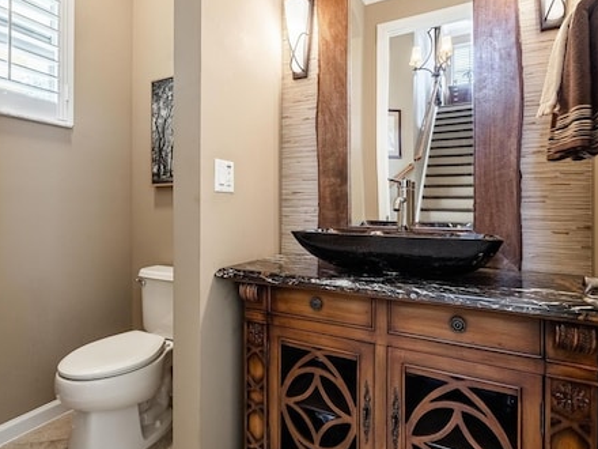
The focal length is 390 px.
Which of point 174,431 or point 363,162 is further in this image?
point 363,162

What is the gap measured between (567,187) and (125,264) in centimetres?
219

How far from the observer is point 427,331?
1192 mm

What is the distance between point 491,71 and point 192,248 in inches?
48.6

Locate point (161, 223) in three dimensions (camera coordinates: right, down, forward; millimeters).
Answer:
(-840, -5, 2280)

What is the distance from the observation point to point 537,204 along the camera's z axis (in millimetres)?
1467

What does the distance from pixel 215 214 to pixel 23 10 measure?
148cm

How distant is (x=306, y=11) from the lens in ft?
5.72

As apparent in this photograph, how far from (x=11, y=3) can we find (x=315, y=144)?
1.60 meters

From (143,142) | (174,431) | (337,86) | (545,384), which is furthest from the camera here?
(143,142)

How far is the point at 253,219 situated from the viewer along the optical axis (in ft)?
5.41

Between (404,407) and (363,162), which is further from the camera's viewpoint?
(363,162)

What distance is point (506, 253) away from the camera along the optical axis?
4.91 feet

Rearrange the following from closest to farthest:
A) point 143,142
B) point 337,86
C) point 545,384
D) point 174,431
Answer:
1. point 545,384
2. point 174,431
3. point 337,86
4. point 143,142

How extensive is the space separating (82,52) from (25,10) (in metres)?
0.34

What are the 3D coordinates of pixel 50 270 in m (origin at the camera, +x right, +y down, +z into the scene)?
(-1.32, 0.24, 1.94)

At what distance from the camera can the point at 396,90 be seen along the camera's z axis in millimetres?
1679

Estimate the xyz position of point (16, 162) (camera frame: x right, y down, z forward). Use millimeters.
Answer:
(-1388, -303, 1749)

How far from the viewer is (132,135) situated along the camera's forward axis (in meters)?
2.35

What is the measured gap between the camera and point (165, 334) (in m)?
2.06

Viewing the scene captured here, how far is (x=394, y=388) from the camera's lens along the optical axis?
4.05ft

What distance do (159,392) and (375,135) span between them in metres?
1.61

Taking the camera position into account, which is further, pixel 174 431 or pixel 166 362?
pixel 166 362
